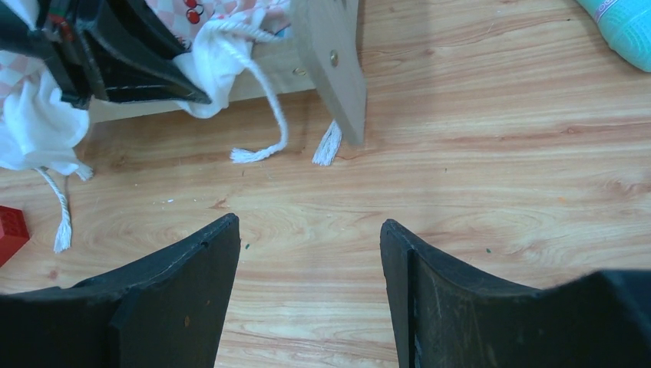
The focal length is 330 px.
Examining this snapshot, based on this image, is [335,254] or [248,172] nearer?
[335,254]

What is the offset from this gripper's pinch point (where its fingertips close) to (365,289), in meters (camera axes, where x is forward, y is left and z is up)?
(0.152, -0.045, -0.081)

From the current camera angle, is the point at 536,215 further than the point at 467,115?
No

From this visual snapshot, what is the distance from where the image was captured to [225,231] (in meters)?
0.127

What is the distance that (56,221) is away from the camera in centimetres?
47.0

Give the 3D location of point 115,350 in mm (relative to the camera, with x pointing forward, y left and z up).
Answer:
(61, 39, -32)

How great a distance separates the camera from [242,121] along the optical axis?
418 millimetres

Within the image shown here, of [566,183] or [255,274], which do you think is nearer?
[566,183]

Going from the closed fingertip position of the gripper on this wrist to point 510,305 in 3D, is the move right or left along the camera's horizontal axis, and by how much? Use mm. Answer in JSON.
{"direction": "right", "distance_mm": 32}

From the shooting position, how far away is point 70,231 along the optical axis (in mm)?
452

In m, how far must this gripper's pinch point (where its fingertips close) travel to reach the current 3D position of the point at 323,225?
0.188

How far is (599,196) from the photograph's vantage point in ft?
0.872

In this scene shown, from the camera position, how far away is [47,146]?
0.308 m

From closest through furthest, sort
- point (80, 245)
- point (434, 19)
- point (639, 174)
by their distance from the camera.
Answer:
point (639, 174)
point (434, 19)
point (80, 245)

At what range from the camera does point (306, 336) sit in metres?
0.304

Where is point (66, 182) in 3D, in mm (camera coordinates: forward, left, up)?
(493, 388, 0)

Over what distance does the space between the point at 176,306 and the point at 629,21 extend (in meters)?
0.381

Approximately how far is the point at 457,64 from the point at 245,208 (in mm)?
279

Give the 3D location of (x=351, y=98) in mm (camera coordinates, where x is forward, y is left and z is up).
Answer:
(300, -27, 76)

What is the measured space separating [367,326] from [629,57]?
323 mm

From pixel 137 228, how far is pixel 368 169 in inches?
11.84

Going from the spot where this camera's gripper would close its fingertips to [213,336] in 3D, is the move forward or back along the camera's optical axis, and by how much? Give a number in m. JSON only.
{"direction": "back", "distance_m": 0.037}

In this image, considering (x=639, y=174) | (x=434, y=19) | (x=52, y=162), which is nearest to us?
(x=639, y=174)

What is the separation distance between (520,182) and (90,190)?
0.540 m

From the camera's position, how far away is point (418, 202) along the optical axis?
0.313 m

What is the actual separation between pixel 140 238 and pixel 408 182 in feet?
1.082

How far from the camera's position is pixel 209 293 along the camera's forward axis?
0.354ft
